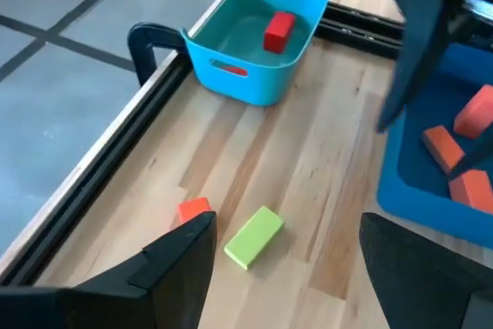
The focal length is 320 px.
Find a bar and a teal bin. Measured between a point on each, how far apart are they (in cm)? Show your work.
Bar: pixel (252, 235), depth ≈ 30.9 cm
Teal bin: pixel (207, 59), depth ≈ 36.4 cm
Offset across the image ≈ 19.9 cm
Depth offset = 36.4 - 30.9 = 5.5 cm
Straight-line distance = √(offset across the image² + depth offset²) = √(19.9² + 5.5²) = 20.6 cm
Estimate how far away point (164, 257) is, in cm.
7.1
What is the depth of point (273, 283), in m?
0.300
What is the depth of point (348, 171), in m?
0.372
